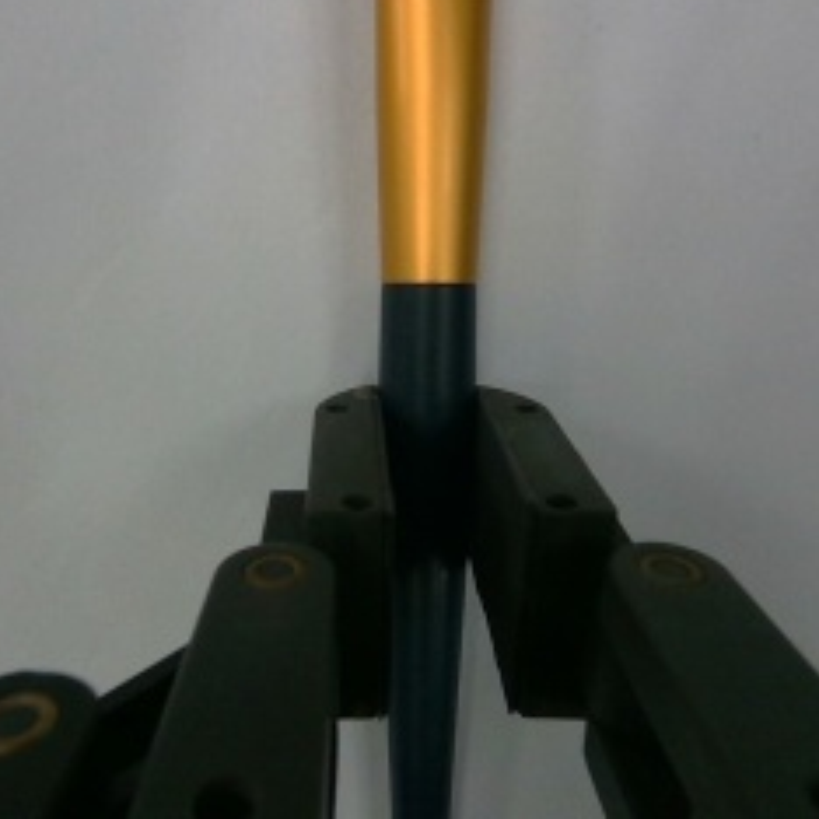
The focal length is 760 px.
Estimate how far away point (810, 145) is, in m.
0.110
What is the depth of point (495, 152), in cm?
11.2
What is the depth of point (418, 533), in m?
0.098
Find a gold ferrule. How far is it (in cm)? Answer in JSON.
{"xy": [411, 127], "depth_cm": 9.1}
